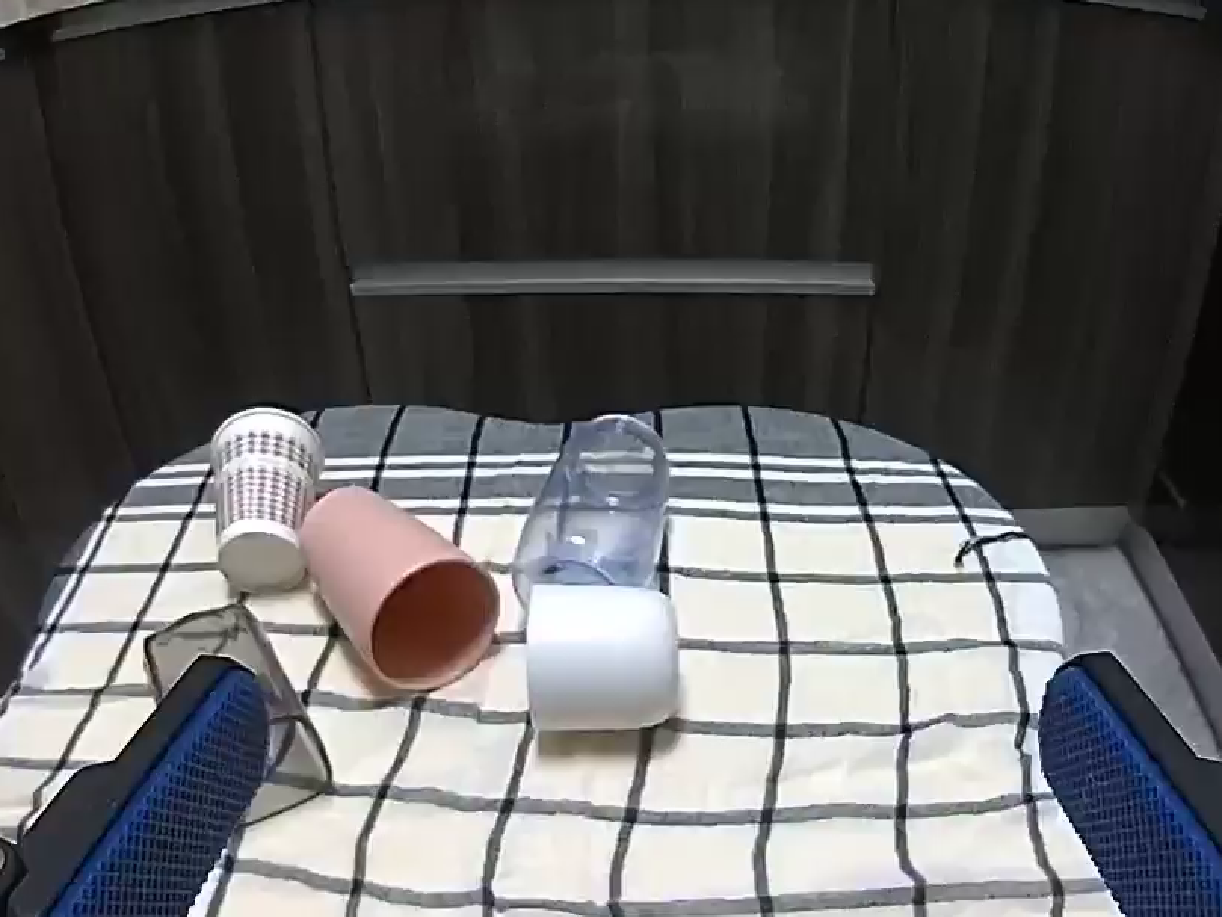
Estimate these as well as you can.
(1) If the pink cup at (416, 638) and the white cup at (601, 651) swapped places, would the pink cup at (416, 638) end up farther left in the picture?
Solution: no
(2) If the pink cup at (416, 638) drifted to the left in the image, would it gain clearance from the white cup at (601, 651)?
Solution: yes
